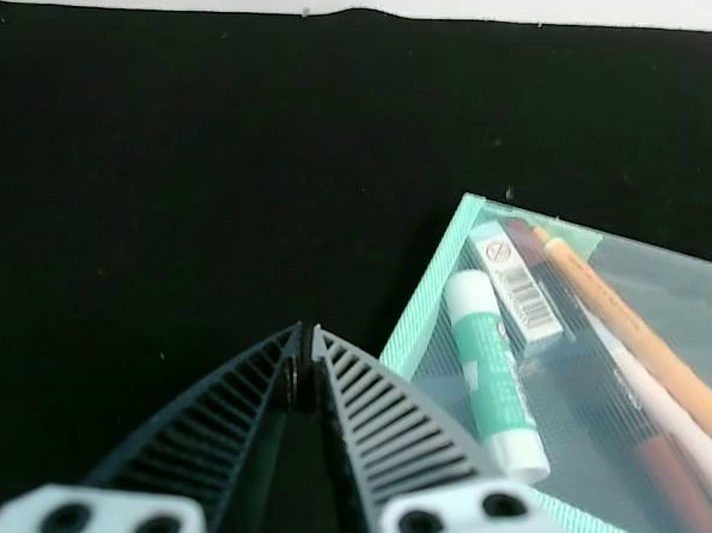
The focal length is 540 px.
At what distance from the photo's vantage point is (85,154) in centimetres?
34.5

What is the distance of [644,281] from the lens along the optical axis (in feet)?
0.805

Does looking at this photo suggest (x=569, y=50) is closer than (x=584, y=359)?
No

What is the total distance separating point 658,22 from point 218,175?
337 mm

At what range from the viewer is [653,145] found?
0.973ft

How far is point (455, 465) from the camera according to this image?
0.289 feet

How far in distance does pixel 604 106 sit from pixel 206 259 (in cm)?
24.8

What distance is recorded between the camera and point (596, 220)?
0.873 ft

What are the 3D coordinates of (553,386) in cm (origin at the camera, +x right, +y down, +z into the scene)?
(8.0, 4.9, 22.1)

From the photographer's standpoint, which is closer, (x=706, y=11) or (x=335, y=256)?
(x=335, y=256)

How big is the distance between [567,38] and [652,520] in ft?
1.040

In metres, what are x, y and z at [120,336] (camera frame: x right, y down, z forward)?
(-0.109, 0.032, 0.251)

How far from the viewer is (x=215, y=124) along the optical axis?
0.350 m

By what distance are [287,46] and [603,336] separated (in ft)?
1.020

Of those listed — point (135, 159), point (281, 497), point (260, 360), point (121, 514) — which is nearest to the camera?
point (121, 514)

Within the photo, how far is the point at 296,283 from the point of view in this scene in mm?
258

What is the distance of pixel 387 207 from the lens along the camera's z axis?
28.6 centimetres

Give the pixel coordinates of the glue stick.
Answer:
[493,374]
